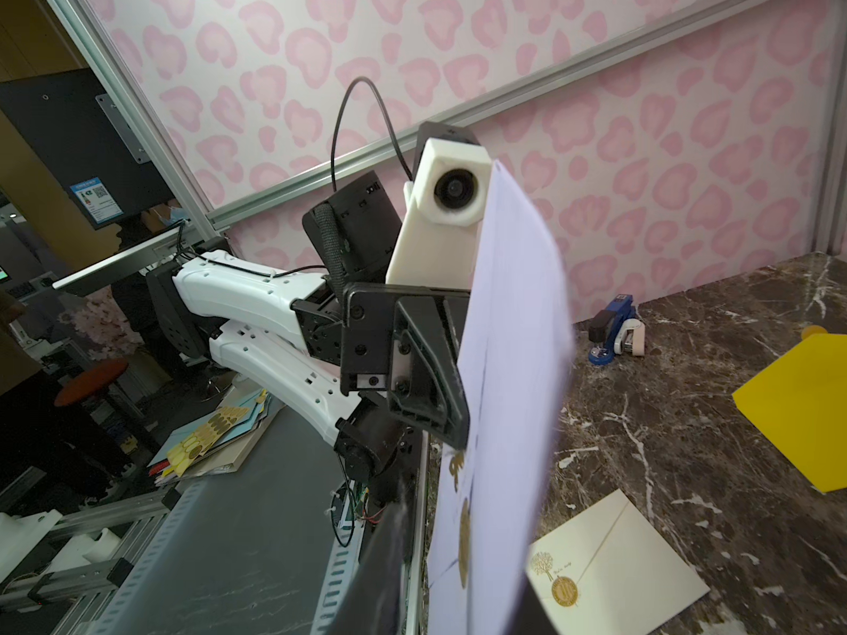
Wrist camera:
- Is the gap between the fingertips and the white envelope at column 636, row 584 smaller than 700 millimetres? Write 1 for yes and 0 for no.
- 1
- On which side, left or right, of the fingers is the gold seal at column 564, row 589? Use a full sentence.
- To reach the gold seal at column 564, row 589, the hand has to go right.
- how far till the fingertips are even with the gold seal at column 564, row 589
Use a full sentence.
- Looking down the gripper's axis, the fingertips are behind the gold seal at column 564, row 589 by 147 millimetres.
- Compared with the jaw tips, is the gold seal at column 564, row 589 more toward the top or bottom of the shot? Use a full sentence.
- The gold seal at column 564, row 589 is closer to the bottom edge than the jaw tips.
